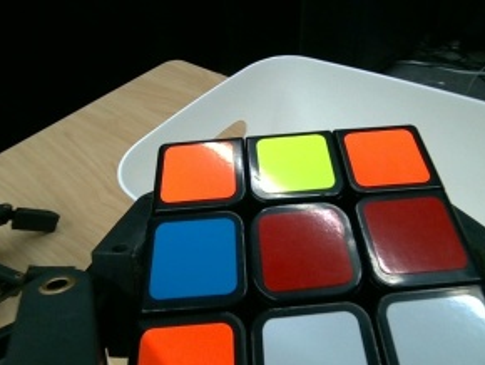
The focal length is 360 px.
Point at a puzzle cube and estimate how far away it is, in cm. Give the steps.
Pixel: (298, 265)
Edge pixels: (144, 266), (475, 262)
Apparent span = sqrt((475 - 144)^2 + (266 - 262)^2) = 331 px
True span ≈ 6.5 cm
Depth = focal length * true span / apparent span = 360 * 6.5 / 331 = 7.1 cm
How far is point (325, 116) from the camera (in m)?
0.304
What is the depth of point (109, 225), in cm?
38.4
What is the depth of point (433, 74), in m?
1.691
